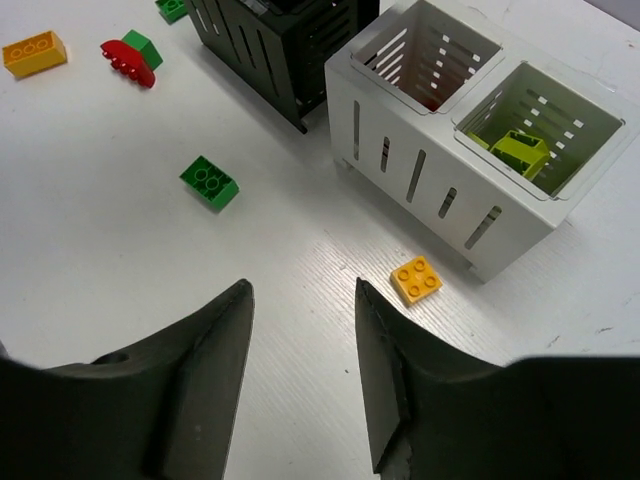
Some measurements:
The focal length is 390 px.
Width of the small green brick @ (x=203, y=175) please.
3.0cm
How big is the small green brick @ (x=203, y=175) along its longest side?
5.3cm
